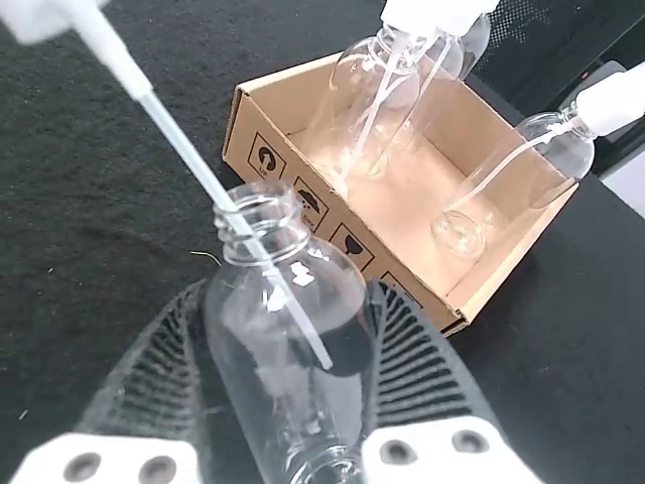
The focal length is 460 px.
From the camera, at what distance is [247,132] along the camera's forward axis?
0.236 meters

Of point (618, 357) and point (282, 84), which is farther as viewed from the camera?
point (618, 357)

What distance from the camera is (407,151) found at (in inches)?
12.63

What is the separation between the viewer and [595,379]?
0.878ft

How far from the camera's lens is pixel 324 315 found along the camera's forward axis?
0.430 feet

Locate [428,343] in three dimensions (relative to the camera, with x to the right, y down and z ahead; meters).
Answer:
(0.029, 0.027, 0.118)

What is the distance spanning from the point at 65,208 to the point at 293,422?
0.516 feet

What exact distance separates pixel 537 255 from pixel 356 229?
0.544 feet

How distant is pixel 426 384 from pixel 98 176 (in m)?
0.197

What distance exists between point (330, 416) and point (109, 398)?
6.0cm

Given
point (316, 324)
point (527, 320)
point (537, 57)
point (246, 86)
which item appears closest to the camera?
point (316, 324)

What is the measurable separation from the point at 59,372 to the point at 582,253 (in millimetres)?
328

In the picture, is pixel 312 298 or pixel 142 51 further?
pixel 142 51

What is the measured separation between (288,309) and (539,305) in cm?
21.5

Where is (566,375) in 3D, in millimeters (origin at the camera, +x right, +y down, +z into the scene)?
(143, 79, 262)

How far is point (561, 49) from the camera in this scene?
0.506m

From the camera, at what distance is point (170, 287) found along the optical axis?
0.213 meters

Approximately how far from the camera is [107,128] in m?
0.251

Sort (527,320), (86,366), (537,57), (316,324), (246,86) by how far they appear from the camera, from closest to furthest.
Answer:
(316,324), (86,366), (246,86), (527,320), (537,57)

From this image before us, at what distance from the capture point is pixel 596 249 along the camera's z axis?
0.336 metres

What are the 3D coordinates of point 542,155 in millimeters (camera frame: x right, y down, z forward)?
(112, -41, 229)

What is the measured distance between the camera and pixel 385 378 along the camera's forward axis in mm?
110

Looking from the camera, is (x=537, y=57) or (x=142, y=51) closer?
(x=142, y=51)
